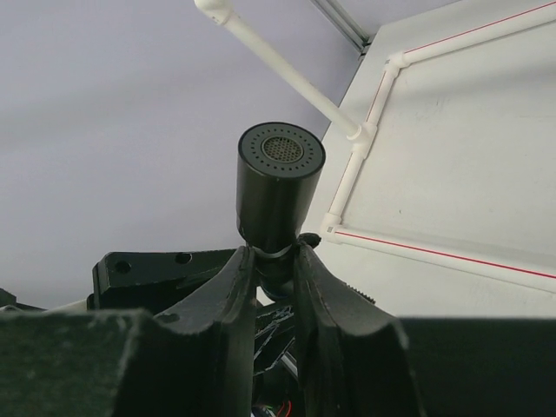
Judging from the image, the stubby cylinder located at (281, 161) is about 0.048 meters long.
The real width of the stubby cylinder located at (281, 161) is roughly 0.027 meters.
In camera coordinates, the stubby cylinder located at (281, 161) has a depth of 0.107 meters.
